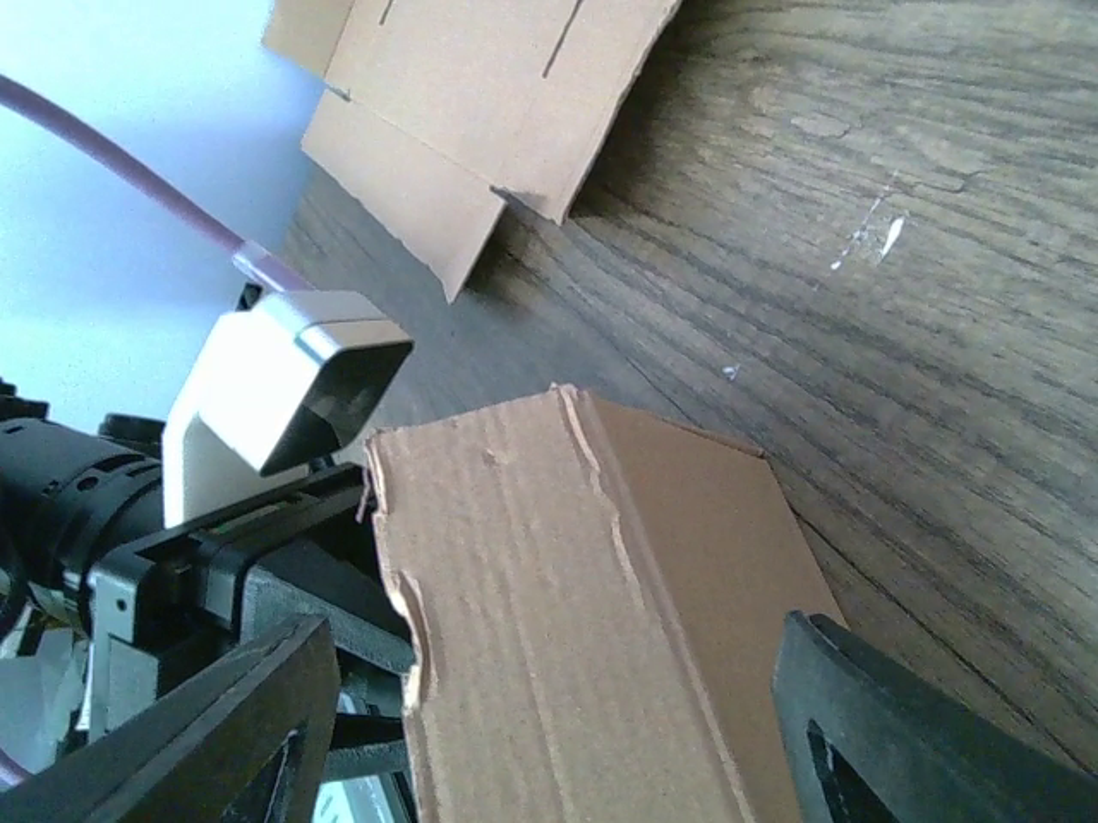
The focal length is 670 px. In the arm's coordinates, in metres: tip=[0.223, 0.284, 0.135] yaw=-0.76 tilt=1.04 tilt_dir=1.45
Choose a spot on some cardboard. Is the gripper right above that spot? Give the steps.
Cardboard: at (596, 564)
Where the gripper would land: (706, 649)
Error right in the image: about -0.016 m
Error up in the image: about 0.015 m
Image right, in the arm's axes = (cos(yaw), sin(yaw)) = (cos(-0.76), sin(-0.76)) = (0.725, -0.689)
Image up, in the arm's axes = (-sin(yaw), cos(yaw)) = (0.689, 0.725)
Move = error right * image right + error up * image up = -0.016 * (0.725, -0.689) + 0.015 * (0.689, 0.725) = (-0.001, 0.022) m
Goal = tip + move = (0.223, 0.284) + (-0.001, 0.022) = (0.222, 0.306) m
Distance to move = sqrt((-0.001)^2 + 0.022^2) = 0.022 m
Lined up (within 0.02 m)? 0.022 >= 0.02, so no
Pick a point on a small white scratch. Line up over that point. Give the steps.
Small white scratch: at (898, 223)
Where the gripper would land: (706, 649)
Error right in the image: about 0.021 m
Error up in the image: about 0.118 m
Image right, in the arm's axes = (cos(yaw), sin(yaw)) = (cos(-0.76), sin(-0.76)) = (0.725, -0.689)
Image up, in the arm's axes = (-sin(yaw), cos(yaw)) = (0.689, 0.725)
Move = error right * image right + error up * image up = 0.021 * (0.725, -0.689) + 0.118 * (0.689, 0.725) = (0.097, 0.071) m
Goal = tip + move = (0.223, 0.284) + (0.097, 0.071) = (0.320, 0.355) m
Distance to move = sqrt(0.097^2 + 0.071^2) = 0.120 m
Lined up already (within 0.02 m)? 0.120 >= 0.02, so no
